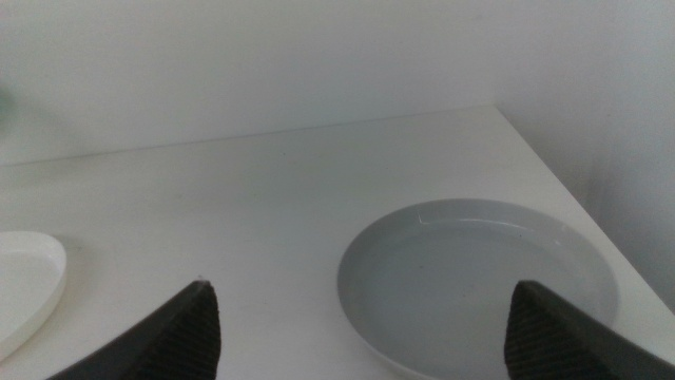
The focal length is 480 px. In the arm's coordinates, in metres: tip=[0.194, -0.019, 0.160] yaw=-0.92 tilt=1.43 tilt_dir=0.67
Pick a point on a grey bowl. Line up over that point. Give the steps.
Grey bowl: pixel (480, 280)
Where the gripper would land: below the image
Gap right in the image ≈ 0.082 m
Gap up in the image ≈ 0.195 m
Image right, in the arm's axes = (cos(yaw), sin(yaw)) = (cos(-0.92), sin(-0.92)) = (0.606, -0.796)
Image up, in the arm's axes = (-sin(yaw), cos(yaw)) = (0.796, 0.606)
Move = gap right × image right + gap up × image up = 0.082 × (0.606, -0.796) + 0.195 × (0.796, 0.606) = (0.205, 0.053) m
Target = tip + move = (0.194, -0.019) + (0.205, 0.053) = (0.399, 0.034) m
Distance to move = √(0.205² + 0.053²) = 0.212 m
Already lined up (within 0.02 m)? 0.212 ≥ 0.02, so no
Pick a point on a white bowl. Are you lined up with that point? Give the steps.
White bowl: pixel (25, 285)
Where the gripper would land: below the image
Gap right in the image ≈ -0.289 m
Gap up in the image ≈ 0.225 m
Image right, in the arm's axes = (cos(yaw), sin(yaw)) = (cos(-0.92), sin(-0.92)) = (0.606, -0.796)
Image up, in the arm's axes = (-sin(yaw), cos(yaw)) = (0.796, 0.606)
Move = gap right × image right + gap up × image up = -0.289 × (0.606, -0.796) + 0.225 × (0.796, 0.606) = (0.004, 0.366) m
Target = tip + move = (0.194, -0.019) + (0.004, 0.366) = (0.198, 0.347) m
Distance to move = √(0.004² + 0.366²) = 0.366 m
Lined up (within 0.02 m)? 0.366 ≥ 0.02, so no
